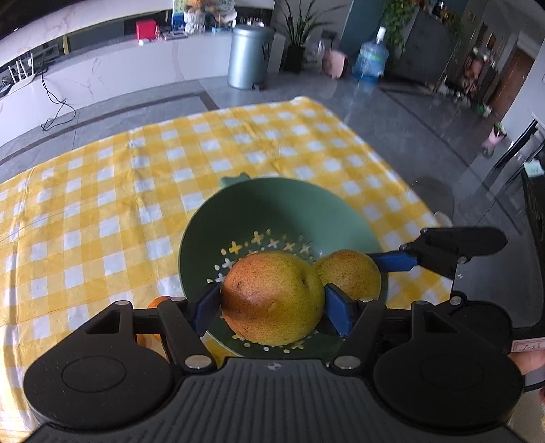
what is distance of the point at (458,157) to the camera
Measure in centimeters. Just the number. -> 156.1
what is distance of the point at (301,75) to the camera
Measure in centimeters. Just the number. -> 171.8
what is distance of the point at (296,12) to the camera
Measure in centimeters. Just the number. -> 140.5
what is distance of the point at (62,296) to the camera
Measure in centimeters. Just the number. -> 22.2
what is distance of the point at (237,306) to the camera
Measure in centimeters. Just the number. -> 13.0
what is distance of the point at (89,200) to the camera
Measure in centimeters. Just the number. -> 30.6
